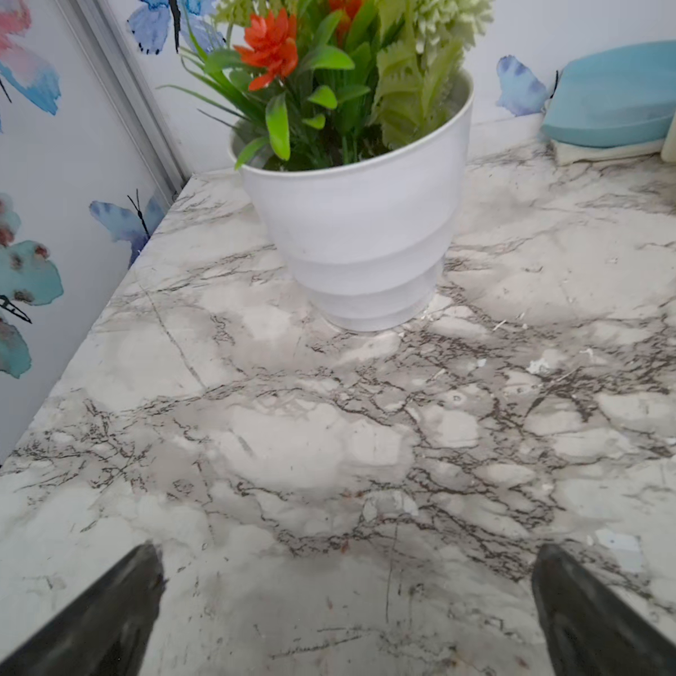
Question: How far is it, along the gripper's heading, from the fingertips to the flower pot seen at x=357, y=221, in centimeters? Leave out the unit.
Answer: 12.0

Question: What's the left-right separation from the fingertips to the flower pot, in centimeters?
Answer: right 0.9

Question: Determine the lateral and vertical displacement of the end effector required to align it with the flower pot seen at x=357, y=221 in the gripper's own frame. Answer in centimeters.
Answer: right 0.9 / up 5.6

